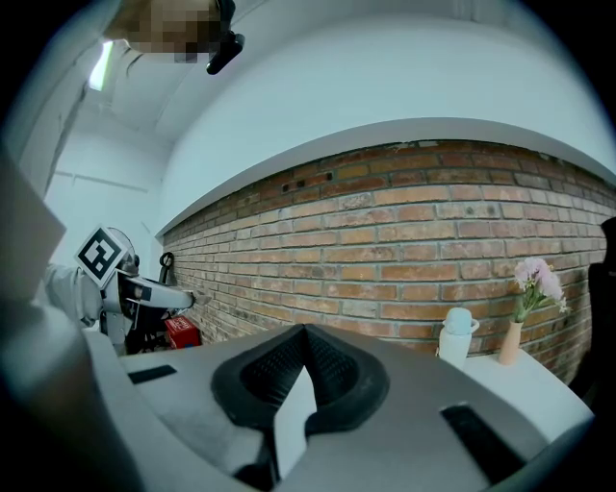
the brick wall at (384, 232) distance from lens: 0.402 m
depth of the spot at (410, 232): 0.368 m
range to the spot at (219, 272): 0.761 m
